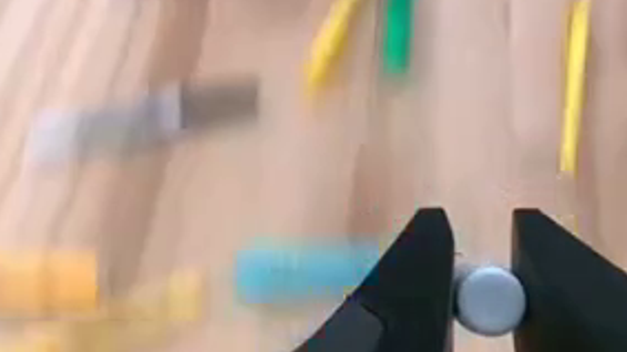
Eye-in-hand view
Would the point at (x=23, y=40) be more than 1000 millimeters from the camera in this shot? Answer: no
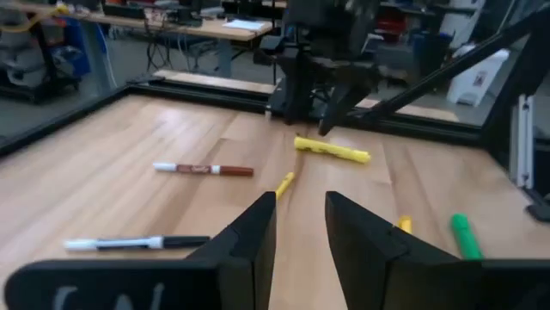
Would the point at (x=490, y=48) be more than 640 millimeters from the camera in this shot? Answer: no
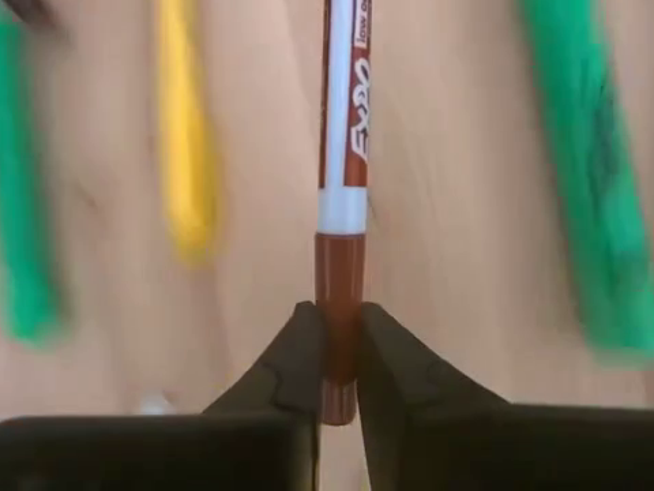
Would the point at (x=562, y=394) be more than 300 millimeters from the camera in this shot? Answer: no
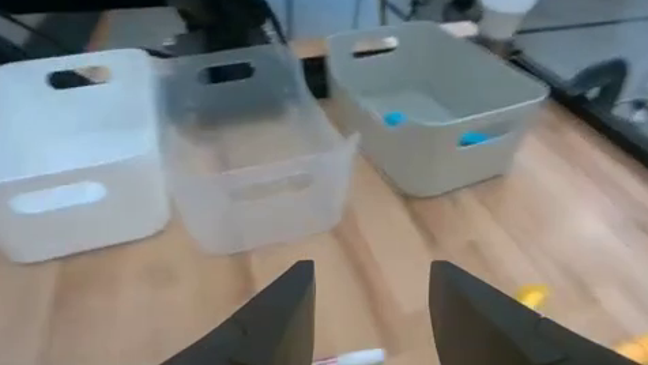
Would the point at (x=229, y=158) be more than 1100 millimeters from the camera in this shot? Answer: no
